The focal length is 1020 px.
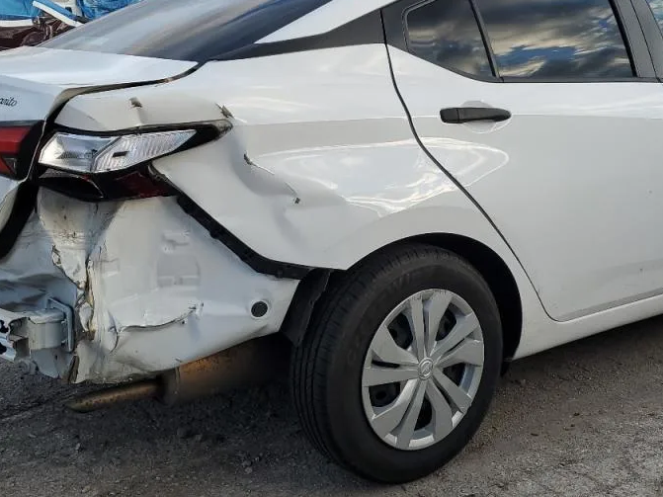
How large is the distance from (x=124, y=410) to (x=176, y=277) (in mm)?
1266

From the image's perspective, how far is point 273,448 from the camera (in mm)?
3511

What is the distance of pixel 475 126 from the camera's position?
3128 mm

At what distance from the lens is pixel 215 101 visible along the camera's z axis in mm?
2720

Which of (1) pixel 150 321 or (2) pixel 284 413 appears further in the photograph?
(2) pixel 284 413

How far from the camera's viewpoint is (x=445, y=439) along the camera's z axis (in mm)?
3202

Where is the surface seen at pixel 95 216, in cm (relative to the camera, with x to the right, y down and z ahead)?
(-62, -9, 274)

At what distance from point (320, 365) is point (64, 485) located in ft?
3.32

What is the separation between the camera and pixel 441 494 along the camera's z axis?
10.3 ft

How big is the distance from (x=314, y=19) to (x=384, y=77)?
0.28 meters

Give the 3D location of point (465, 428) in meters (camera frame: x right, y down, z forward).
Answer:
(0.43, 0.57, 3.26)

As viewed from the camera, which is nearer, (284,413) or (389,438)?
(389,438)

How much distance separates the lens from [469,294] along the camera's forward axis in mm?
3126

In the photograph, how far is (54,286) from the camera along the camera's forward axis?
9.48 feet

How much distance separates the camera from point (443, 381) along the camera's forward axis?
3.14 metres

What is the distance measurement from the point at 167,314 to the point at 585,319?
1.56 meters

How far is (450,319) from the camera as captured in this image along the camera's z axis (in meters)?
3.16

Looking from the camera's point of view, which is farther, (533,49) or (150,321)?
(533,49)

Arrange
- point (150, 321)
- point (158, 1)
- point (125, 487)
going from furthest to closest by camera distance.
point (158, 1), point (125, 487), point (150, 321)

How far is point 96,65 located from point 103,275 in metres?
0.72

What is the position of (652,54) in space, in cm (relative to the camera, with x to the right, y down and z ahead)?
(120, -72, 369)

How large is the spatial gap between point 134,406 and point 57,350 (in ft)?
3.64

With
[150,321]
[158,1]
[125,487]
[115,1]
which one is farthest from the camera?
[115,1]
